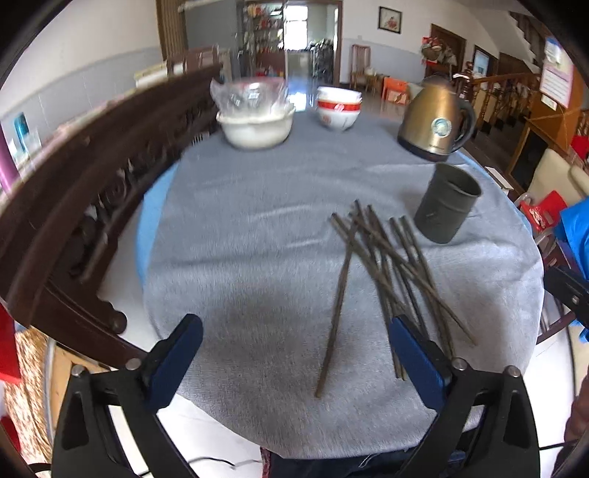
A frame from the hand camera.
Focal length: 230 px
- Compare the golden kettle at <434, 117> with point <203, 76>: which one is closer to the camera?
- The golden kettle at <434, 117>
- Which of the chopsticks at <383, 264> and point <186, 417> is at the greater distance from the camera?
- The chopsticks at <383, 264>
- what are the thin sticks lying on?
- They're lying on the cloth-covered table.
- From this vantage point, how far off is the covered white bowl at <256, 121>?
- Around 37.3 cm
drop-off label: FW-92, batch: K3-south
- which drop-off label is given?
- FW-92
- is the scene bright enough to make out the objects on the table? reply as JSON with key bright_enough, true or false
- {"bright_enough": true}
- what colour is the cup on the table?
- dark grey
